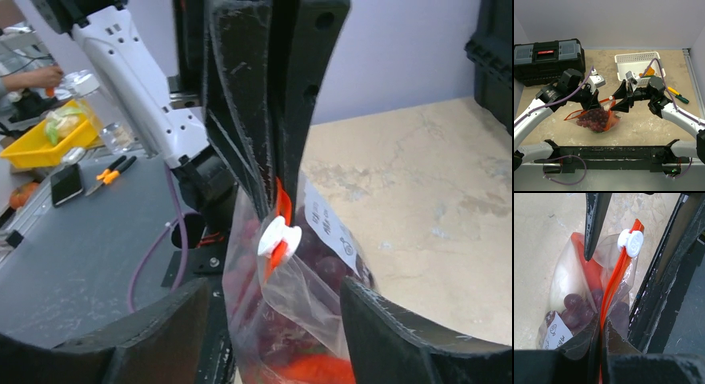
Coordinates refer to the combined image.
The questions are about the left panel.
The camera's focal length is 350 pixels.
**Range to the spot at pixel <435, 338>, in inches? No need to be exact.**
3 inches

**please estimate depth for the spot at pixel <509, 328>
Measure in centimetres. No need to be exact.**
33 centimetres

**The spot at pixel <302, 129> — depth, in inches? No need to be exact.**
6 inches

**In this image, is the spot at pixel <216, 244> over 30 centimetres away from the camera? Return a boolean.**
true

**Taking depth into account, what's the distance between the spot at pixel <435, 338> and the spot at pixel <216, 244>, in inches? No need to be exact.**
19 inches

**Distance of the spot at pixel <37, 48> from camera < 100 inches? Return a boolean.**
true

